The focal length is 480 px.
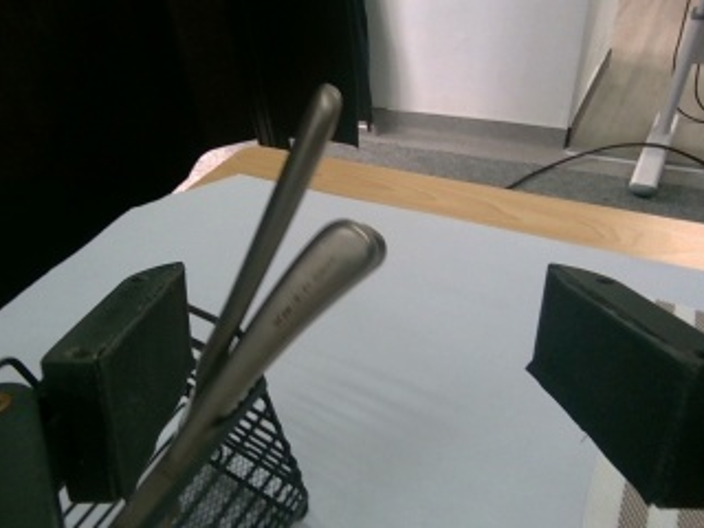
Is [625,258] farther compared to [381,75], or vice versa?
[381,75]

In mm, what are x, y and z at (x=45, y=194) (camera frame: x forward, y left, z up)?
(1102, 741, 168)

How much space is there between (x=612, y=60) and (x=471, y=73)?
95.2 cm

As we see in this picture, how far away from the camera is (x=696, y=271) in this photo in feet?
1.174

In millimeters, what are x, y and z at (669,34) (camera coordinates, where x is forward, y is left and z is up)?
(2401, -1531, 1112)

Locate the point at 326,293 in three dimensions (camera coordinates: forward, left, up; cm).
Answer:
(13.8, 0.8, -0.9)

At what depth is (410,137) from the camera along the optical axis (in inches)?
77.07

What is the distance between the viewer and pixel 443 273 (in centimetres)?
38.7

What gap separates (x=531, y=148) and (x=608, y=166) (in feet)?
0.859

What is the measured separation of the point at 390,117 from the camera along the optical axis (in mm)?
2000

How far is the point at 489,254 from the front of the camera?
400mm

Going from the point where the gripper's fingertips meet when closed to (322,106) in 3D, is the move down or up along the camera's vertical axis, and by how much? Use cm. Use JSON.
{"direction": "up", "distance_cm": 4.3}

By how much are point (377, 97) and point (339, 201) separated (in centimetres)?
162.2

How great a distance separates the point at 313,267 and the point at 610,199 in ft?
5.160

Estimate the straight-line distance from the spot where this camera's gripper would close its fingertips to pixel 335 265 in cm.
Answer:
2.4

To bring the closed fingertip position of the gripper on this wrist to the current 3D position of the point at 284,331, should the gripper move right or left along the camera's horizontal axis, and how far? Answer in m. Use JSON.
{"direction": "left", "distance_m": 0.022}

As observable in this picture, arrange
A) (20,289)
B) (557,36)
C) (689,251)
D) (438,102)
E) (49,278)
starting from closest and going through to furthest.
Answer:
(689,251) < (49,278) < (20,289) < (557,36) < (438,102)

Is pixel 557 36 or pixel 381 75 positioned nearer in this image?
pixel 557 36

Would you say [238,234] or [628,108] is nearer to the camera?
[238,234]

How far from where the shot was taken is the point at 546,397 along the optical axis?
0.295m

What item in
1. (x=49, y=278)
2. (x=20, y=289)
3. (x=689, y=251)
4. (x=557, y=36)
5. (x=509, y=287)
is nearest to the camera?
(x=509, y=287)

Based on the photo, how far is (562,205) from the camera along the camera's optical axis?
469 millimetres

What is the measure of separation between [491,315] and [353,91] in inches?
47.98

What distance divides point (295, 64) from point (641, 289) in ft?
4.229

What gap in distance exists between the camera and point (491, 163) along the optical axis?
1724 millimetres

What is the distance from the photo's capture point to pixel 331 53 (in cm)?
136.8

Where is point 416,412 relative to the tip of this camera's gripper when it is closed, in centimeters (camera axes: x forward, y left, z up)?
(18.4, -3.8, -8.5)
